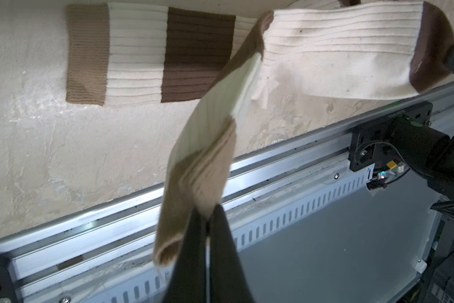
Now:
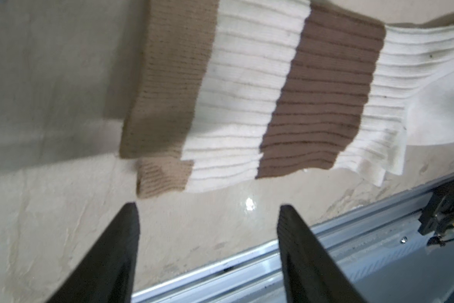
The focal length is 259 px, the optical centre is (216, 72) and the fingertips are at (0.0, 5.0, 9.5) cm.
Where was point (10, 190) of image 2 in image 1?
[6, 109]
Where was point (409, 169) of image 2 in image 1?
[313, 107]
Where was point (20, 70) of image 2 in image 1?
[7, 30]
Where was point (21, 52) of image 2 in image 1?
[7, 20]
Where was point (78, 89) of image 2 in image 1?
[41, 42]
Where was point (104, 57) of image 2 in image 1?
[55, 22]
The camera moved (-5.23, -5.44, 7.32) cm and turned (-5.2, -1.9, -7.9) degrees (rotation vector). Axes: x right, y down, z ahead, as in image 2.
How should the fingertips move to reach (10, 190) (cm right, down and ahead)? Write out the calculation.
Same point in image 1: (6, 109)
Lens distortion: small
Corrected for the turn = (6, 109) rotated by (5.2, 1.9, 7.9) degrees = (19, 57)
Disparity in y = 57 - 190 = -133 px
Pixels from centre = 57 - 72 = -15 px
Depth = (focal length × move down - pixels from centre × move ahead) / disparity = (259 × (-5.44) - (-15) × 7.32) / (-133) = (-1408.96 - (-109.8)) / (-133) = -1299.16 / (-133) = 9.8 cm
Right of the camera ≈ -7.8 cm
Down from the camera ≈ 4.2 cm
From the fingertips = (right, down, depth) - fingertips = (-7.8, 4.2, 9.8) - (0.0, 5.0, 9.5) = (-7.8, -0.8, 0.3) cm
Would closing now pinch that exact spot? no
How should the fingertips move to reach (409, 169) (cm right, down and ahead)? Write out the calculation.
Same point in image 1: (313, 107)
Lens distortion: small
Corrected for the turn = (313, 107) rotated by (5.2, 1.9, 7.9) degrees = (318, 97)
Disparity in x = 318 - 409 = -91 px
Pixels from centre = 318 - 216 = 102 px
Depth = (focal length × move right - pixels from centre × move ahead) / disparity = (259 × (-5.23) - 102 × 7.32) / (-91) = (-1354.57 - 746.64) / (-91) = -2101.21 / (-91) = 23.1 cm
Right of the camera ≈ 17.4 cm
Down from the camera ≈ 8.2 cm
From the fingertips = (right, down, depth) - fingertips = (17.4, 8.2, 23.1) - (0.0, 5.0, 9.5) = (17.4, 3.2, 13.6) cm
Would closing now pinch that exact spot? no
